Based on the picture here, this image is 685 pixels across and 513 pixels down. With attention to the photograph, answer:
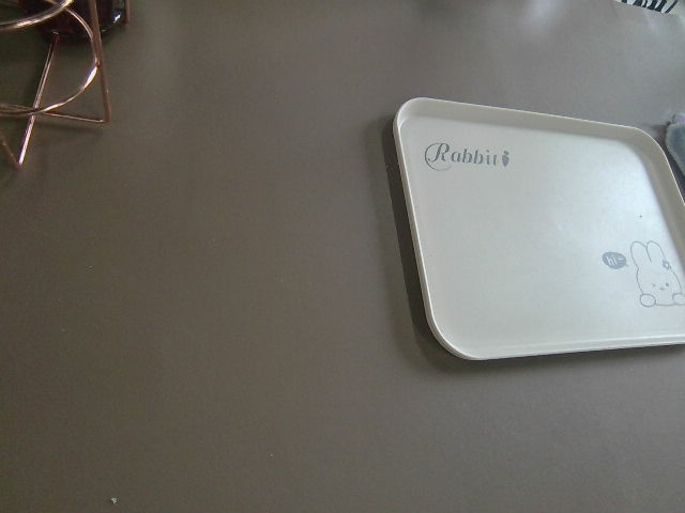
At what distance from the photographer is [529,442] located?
1.147ft

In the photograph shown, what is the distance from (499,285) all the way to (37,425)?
0.317 metres

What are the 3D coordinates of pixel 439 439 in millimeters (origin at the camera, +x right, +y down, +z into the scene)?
(64, 119, 328)

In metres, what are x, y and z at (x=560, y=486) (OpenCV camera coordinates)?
(0.151, 0.158, 0.345)

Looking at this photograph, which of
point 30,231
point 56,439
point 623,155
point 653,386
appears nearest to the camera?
point 56,439

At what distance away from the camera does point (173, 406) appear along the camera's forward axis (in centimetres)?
28.4

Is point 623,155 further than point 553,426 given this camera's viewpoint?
Yes

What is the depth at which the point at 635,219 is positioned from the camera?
18.50 inches

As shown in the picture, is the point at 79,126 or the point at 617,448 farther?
the point at 617,448

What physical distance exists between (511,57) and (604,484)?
1.287 feet

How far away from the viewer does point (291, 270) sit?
0.337 meters

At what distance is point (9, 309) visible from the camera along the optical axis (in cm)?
27.4

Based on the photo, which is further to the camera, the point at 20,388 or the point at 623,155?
the point at 623,155

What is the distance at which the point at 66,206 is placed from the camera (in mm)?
304

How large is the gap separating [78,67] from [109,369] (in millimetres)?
209

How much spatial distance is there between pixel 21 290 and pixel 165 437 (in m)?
0.116

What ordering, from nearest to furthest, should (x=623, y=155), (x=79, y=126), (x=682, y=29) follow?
(x=79, y=126) < (x=623, y=155) < (x=682, y=29)

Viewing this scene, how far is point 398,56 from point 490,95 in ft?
0.314

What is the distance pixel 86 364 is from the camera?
276 millimetres

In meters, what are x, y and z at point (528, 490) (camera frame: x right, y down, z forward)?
(0.125, 0.157, 0.337)

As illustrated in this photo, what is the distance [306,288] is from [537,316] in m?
0.187

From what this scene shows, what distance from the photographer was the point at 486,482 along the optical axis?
32.8cm

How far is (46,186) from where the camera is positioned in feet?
0.999
